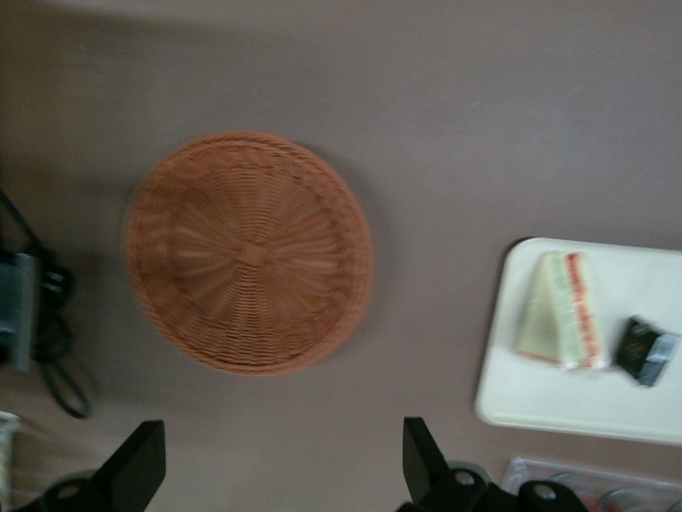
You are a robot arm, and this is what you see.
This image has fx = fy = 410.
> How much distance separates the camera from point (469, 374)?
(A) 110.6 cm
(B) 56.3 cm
B
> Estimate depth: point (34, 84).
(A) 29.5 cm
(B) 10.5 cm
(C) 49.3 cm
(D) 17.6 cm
C
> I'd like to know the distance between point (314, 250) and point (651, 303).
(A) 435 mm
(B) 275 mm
A
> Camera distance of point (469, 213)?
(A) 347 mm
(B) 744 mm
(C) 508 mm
C
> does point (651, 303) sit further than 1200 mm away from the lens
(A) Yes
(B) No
B
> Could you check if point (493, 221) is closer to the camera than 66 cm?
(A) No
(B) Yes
B
